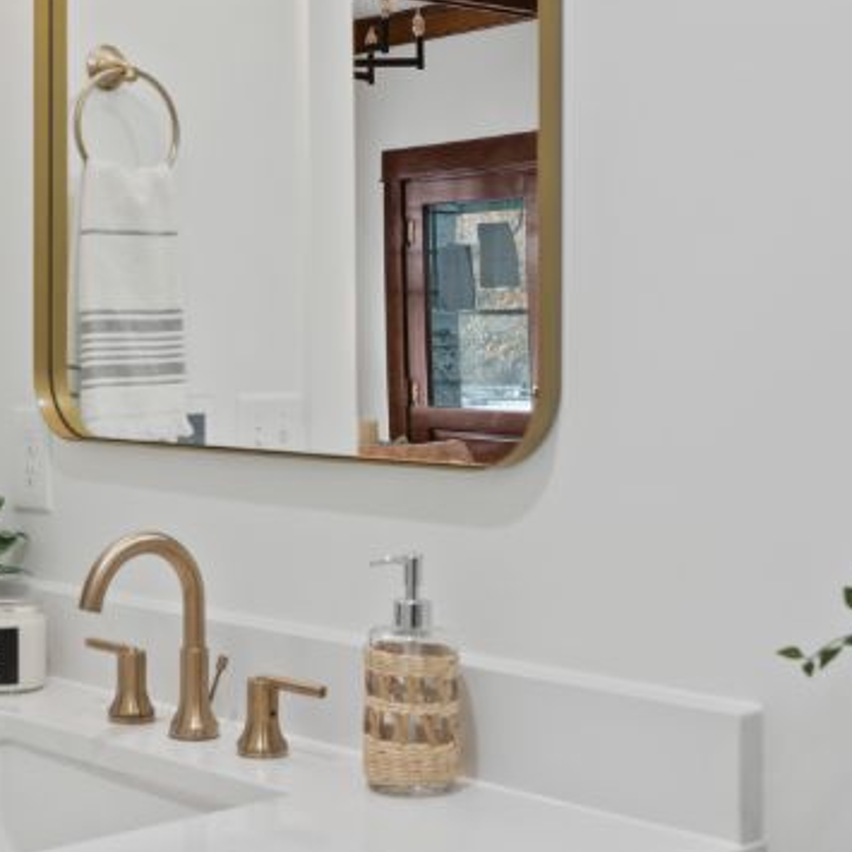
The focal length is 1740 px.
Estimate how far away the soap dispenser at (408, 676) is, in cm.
149.3
